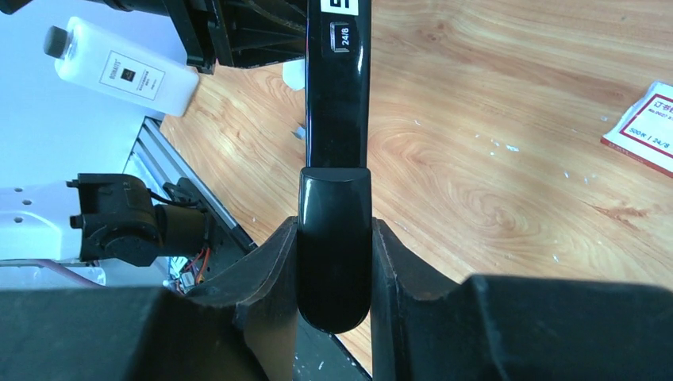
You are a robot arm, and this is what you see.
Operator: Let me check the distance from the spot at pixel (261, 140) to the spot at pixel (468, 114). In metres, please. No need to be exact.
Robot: 0.24 m
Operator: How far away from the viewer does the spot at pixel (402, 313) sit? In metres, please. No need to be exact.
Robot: 0.06 m
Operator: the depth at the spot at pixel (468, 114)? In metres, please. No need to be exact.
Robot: 0.26 m
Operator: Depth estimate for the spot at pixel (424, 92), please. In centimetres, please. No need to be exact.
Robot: 29 cm
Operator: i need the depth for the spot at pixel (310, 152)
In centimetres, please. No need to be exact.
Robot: 13 cm
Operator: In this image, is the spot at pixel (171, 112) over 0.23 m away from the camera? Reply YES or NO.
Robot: YES
